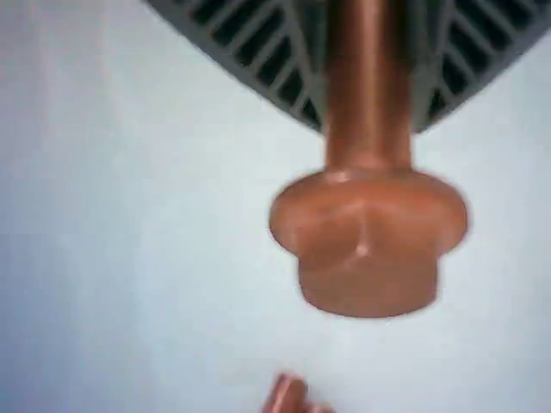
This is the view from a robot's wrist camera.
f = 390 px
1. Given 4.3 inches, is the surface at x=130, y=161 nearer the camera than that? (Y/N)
N
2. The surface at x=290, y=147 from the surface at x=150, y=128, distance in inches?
3.6
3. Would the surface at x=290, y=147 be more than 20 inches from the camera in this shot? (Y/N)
N
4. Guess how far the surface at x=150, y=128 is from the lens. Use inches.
10.0
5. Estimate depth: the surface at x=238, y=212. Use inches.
10.1
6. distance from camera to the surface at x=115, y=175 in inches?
10.3
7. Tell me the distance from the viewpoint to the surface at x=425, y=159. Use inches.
9.3
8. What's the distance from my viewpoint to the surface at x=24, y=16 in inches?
9.7
